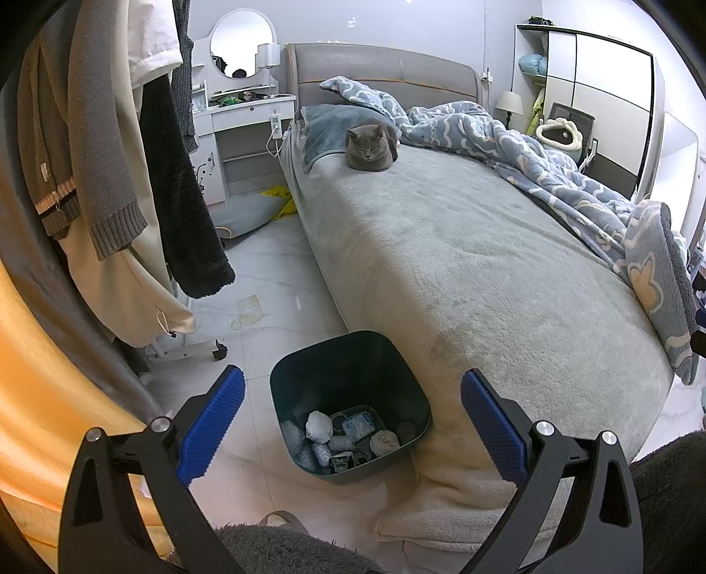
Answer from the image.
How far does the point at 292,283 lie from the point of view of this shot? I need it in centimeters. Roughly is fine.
103
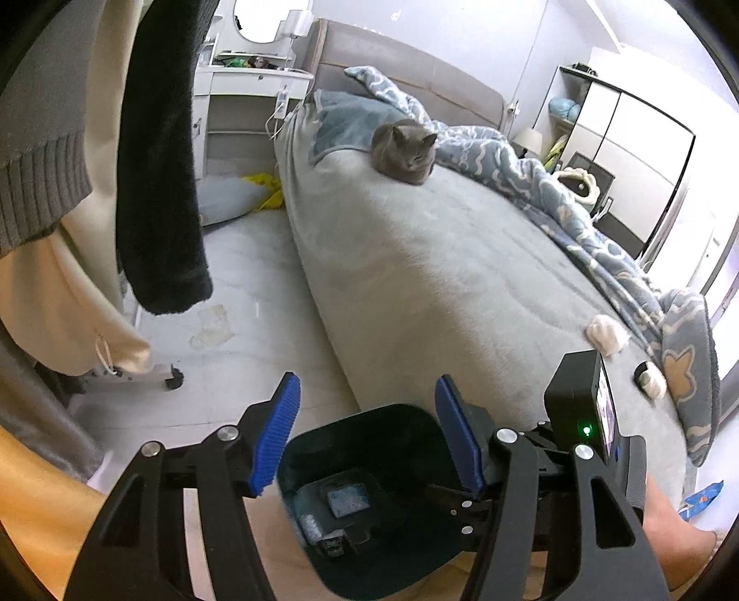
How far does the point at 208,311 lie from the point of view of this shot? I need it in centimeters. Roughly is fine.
72
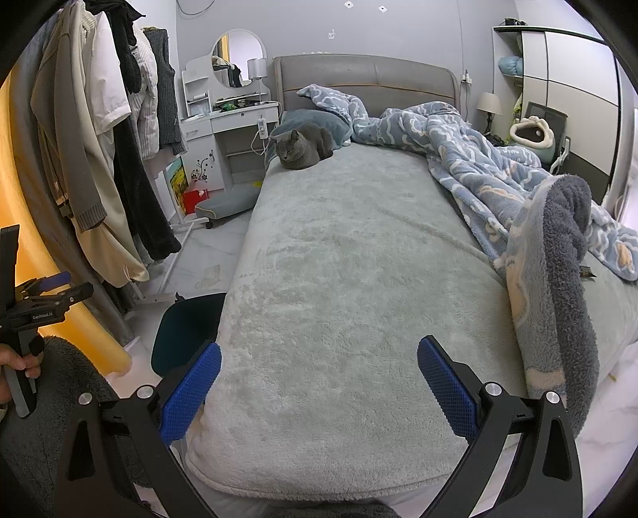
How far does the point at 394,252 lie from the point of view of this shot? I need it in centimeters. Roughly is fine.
40
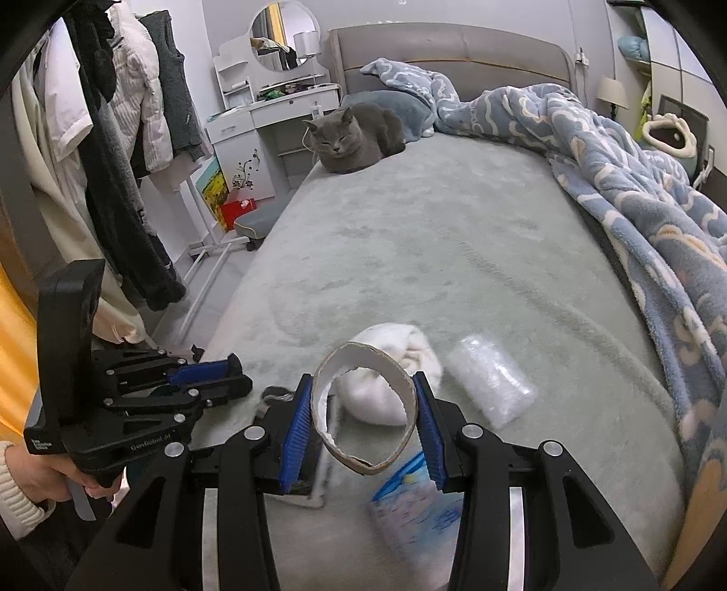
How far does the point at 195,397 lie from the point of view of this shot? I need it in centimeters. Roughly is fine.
15
